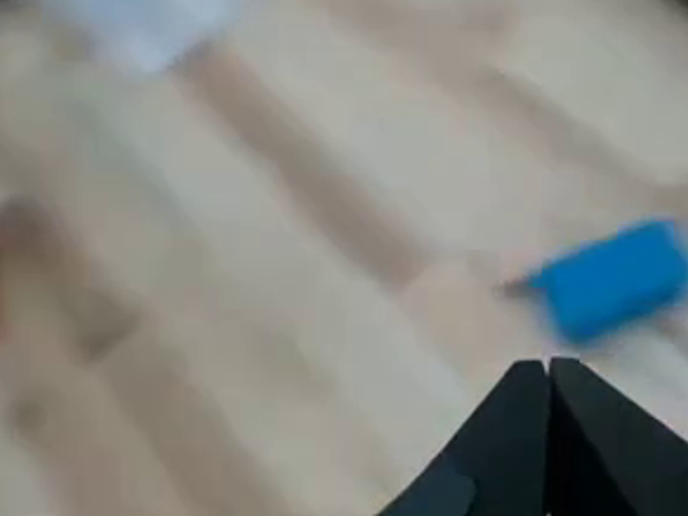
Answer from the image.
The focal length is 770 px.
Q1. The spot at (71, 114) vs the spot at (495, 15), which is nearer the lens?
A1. The spot at (495, 15).

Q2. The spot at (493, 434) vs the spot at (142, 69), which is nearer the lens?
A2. The spot at (493, 434).

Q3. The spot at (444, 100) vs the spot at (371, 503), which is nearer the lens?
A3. The spot at (371, 503).

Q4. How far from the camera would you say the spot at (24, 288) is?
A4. 44.4 centimetres.

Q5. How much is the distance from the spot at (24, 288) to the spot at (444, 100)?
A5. 24.7 centimetres.

